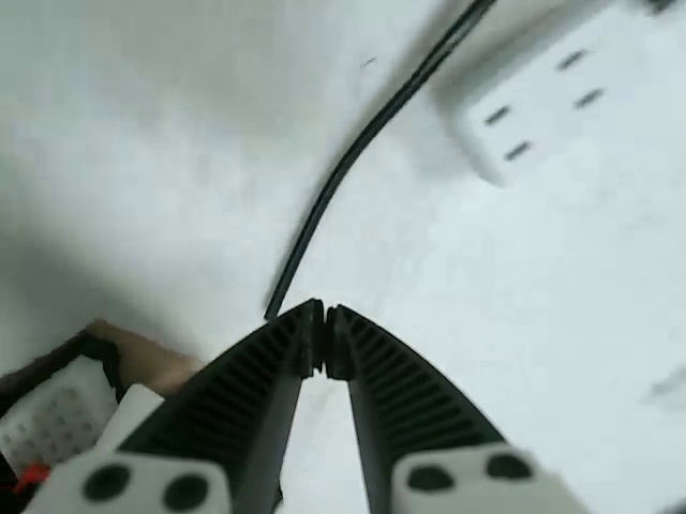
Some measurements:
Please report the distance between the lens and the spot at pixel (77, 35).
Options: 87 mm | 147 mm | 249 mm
147 mm
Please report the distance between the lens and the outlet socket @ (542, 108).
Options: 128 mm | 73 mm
128 mm
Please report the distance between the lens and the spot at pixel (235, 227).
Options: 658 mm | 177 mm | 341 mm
177 mm
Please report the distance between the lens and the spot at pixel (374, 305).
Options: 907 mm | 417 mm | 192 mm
192 mm
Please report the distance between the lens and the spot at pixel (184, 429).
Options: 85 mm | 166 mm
85 mm
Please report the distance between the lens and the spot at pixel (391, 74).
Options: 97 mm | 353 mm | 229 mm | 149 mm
149 mm
